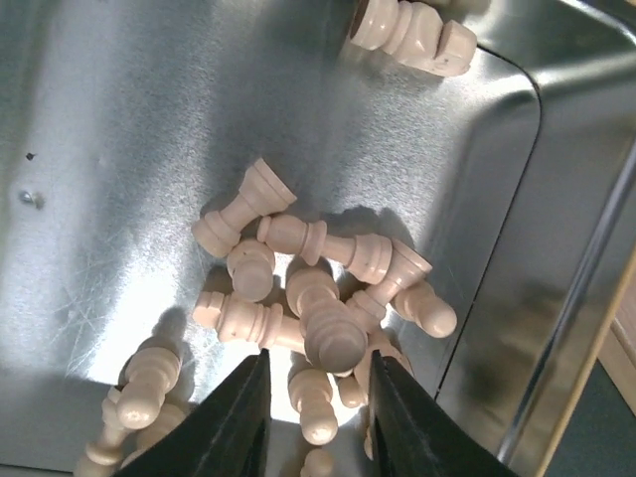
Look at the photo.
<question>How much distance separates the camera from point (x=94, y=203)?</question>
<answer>~12.0 centimetres</answer>
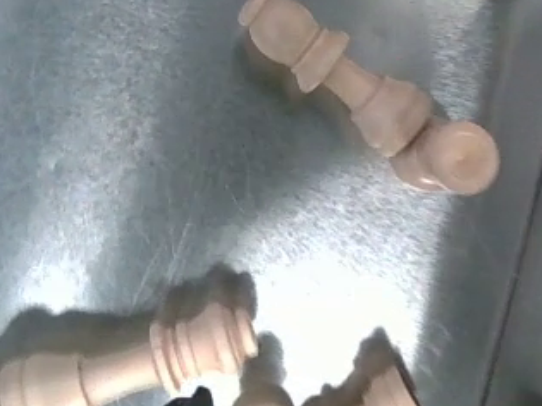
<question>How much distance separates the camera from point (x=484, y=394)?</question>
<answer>~16.0 centimetres</answer>
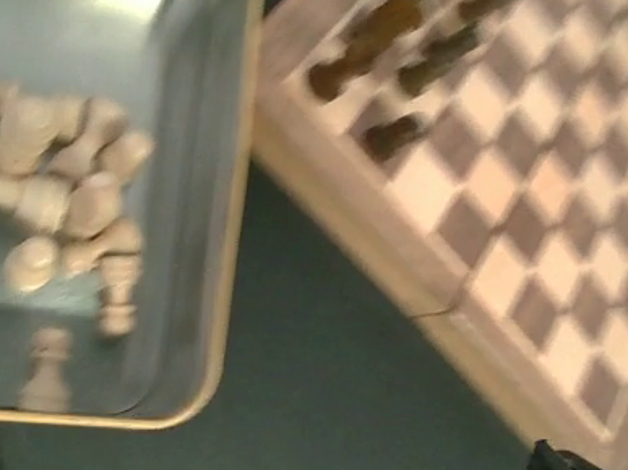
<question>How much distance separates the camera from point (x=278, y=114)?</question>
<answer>~25.5 centimetres</answer>
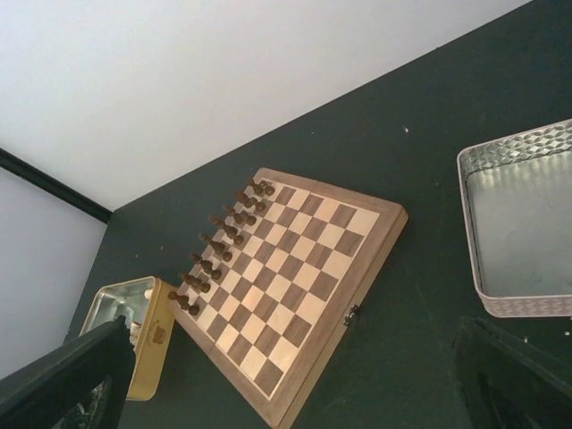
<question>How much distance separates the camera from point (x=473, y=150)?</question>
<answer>~37.7 centimetres</answer>
